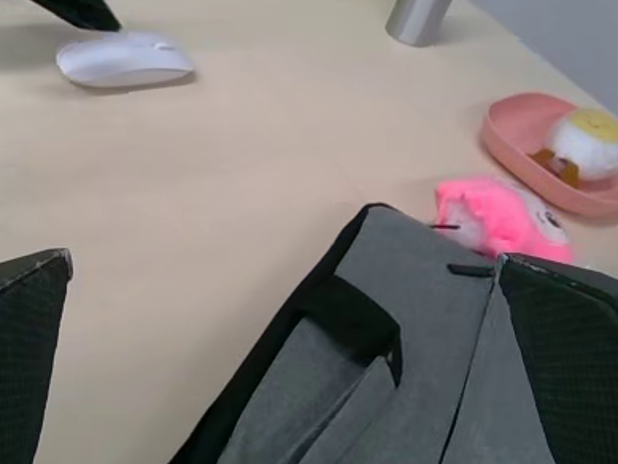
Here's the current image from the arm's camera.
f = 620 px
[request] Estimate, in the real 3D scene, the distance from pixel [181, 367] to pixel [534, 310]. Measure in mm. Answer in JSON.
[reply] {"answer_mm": 239}
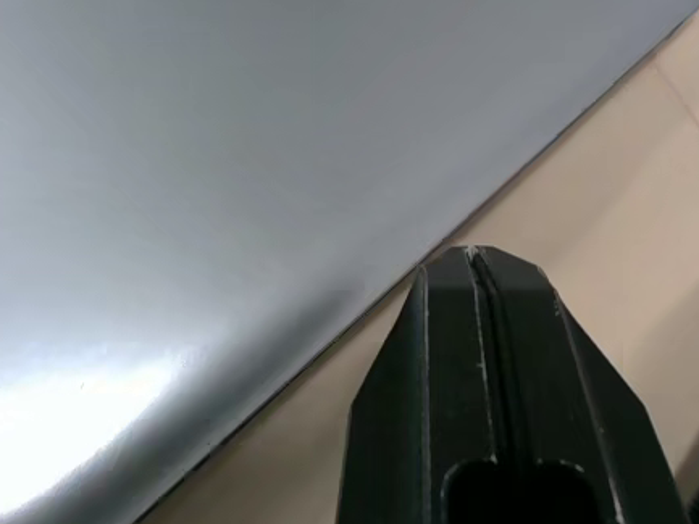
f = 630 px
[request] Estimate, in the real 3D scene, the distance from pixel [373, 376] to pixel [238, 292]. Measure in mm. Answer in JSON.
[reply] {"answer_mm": 44}
